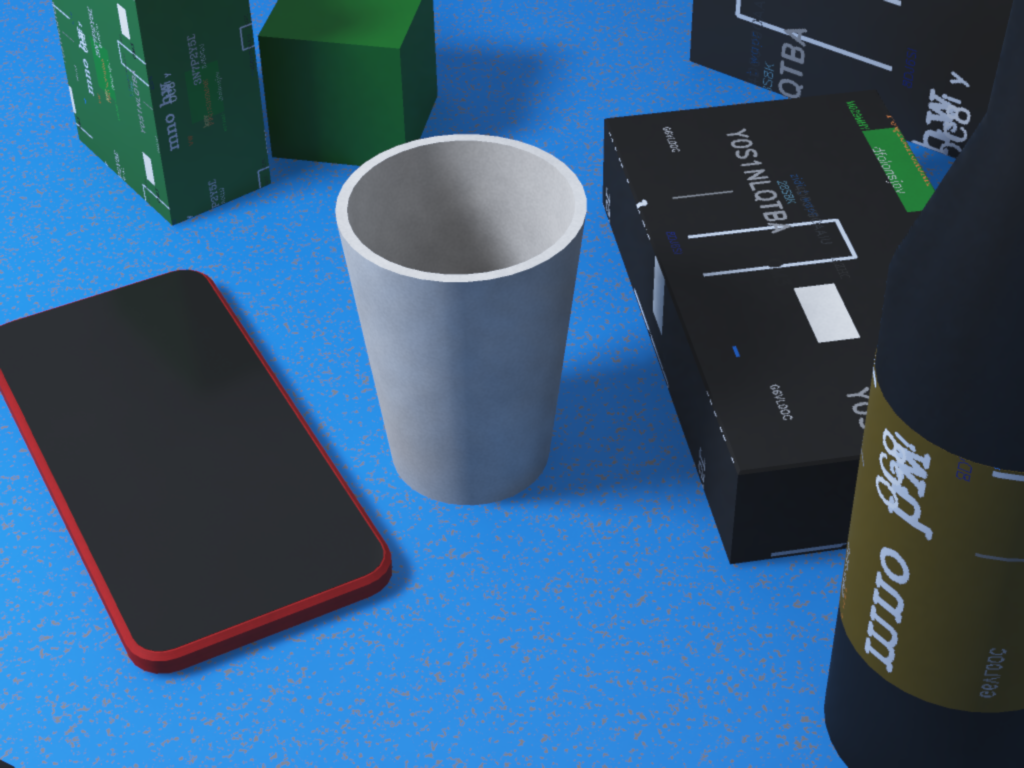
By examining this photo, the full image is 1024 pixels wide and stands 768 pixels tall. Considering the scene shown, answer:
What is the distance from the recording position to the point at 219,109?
62.3cm

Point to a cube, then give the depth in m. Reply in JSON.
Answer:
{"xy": [347, 77], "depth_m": 0.640}

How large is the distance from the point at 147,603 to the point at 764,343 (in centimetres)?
18.5

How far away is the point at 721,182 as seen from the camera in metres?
0.591

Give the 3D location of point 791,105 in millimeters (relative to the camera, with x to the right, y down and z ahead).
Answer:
(93, -92, 624)

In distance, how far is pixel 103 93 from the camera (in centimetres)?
63.7

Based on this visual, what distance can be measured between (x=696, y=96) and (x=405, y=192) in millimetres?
206

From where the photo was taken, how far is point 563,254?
1.579 feet

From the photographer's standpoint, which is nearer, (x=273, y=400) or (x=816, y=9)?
(x=273, y=400)

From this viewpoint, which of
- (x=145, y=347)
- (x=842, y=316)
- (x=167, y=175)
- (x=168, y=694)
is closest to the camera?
(x=168, y=694)

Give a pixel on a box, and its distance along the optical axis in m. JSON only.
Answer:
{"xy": [766, 294], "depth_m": 0.549}

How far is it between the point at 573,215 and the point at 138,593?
153 millimetres

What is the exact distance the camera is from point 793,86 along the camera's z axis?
688 mm

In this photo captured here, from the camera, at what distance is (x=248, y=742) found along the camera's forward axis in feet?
1.552

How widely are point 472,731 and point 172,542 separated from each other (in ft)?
0.335

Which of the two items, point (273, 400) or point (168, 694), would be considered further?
point (273, 400)

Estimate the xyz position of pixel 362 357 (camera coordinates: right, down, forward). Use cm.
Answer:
(-4.6, -0.8, 58.5)

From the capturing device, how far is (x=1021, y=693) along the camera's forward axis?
0.423 meters

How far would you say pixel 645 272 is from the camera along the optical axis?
58.3 centimetres
